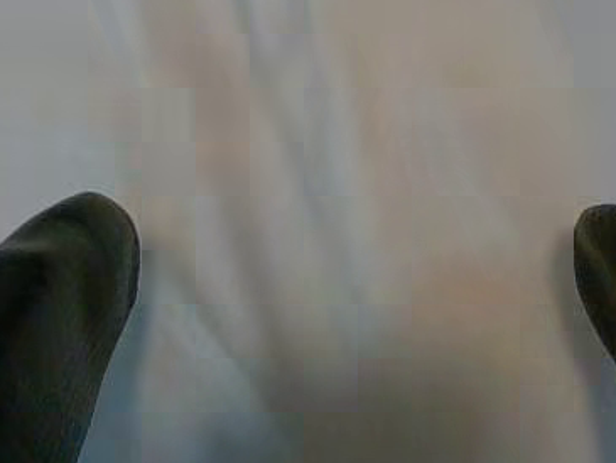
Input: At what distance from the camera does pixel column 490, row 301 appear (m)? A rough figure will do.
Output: I'd estimate 0.11m.
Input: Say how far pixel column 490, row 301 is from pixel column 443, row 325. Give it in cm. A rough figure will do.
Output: Looks like 1cm.
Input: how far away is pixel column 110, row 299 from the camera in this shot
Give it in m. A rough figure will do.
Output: That's 0.09m.
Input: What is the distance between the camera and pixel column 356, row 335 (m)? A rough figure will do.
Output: 0.11m from the camera.
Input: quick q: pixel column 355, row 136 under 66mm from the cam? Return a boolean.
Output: false
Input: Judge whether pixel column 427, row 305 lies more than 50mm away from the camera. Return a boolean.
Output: true
